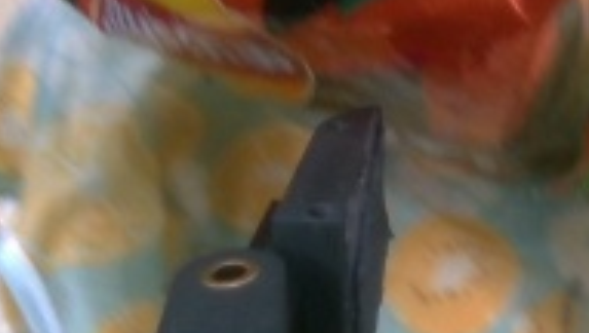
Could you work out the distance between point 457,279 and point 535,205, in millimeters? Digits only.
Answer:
43
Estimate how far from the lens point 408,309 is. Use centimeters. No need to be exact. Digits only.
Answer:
23
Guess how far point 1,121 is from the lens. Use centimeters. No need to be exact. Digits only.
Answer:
26
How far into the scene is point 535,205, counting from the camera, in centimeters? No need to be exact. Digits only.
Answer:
24
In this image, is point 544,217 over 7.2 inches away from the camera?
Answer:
yes
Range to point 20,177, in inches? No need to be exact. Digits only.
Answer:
10
